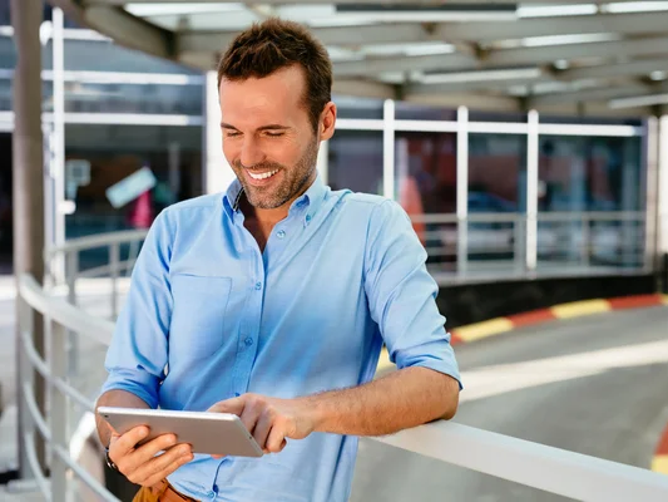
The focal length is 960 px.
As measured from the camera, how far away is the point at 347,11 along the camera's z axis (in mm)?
5917

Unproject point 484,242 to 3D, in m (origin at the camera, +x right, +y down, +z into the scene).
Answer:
(2.08, -0.11, 13.22)

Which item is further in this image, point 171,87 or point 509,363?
point 171,87

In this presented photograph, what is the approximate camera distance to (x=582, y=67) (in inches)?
368

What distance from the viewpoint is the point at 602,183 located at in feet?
46.4

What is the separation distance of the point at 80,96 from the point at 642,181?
805 centimetres

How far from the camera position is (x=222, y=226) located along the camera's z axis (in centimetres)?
161

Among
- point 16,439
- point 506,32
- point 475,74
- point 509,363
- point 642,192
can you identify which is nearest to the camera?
point 16,439

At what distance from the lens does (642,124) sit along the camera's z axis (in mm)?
14108

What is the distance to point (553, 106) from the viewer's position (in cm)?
1186

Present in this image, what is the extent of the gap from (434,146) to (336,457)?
1216cm

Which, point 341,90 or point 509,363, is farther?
point 341,90

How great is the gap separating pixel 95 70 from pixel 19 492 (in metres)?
9.13

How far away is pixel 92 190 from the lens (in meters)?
12.5

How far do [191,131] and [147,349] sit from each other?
37.0 ft

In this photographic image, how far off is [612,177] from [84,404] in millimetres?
12763

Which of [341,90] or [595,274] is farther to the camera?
[595,274]

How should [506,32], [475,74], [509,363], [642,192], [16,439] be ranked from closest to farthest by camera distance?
[16,439], [506,32], [509,363], [475,74], [642,192]

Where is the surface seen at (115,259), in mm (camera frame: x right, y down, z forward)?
(-1416, 53, 6229)

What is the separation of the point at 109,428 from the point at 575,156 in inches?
520

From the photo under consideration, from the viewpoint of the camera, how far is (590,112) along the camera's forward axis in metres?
12.4

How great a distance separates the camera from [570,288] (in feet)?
38.4

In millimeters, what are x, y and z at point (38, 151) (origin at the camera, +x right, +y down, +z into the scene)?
(-1364, -460, 4428)
